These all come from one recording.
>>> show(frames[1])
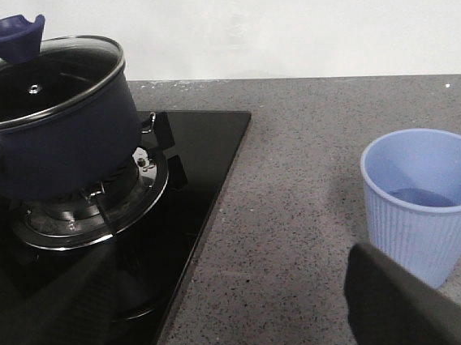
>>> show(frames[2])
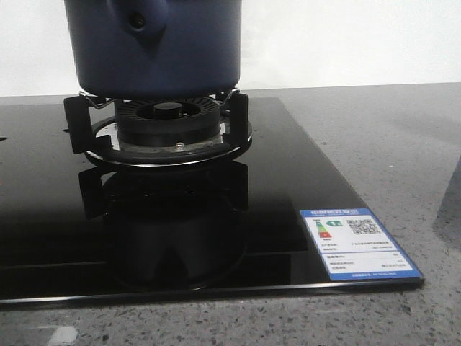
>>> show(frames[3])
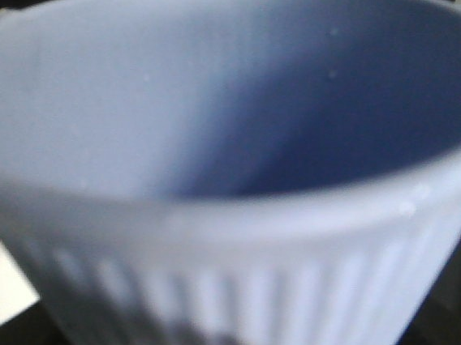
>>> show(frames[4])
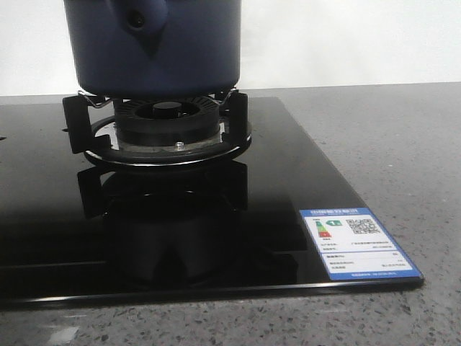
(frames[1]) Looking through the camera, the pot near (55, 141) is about 32.7 cm away.
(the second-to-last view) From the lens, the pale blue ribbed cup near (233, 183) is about 14.5 cm away.
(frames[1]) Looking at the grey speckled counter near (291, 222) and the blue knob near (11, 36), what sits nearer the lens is the blue knob.
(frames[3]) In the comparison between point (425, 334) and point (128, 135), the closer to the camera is point (425, 334).
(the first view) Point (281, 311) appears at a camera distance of 31.9 cm.
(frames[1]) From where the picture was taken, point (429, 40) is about 51.6 cm away.
